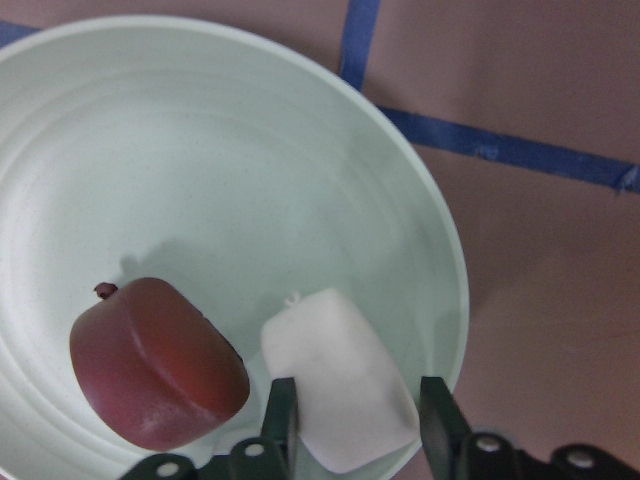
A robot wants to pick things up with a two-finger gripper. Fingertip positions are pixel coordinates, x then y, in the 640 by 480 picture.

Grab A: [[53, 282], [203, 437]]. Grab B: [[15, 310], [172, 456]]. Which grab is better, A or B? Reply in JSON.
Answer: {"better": "A", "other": "slips"}

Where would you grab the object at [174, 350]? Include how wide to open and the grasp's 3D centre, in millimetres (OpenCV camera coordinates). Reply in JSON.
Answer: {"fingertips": [[75, 388], [279, 314]], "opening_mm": 86, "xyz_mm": [-56, 42, 175]}

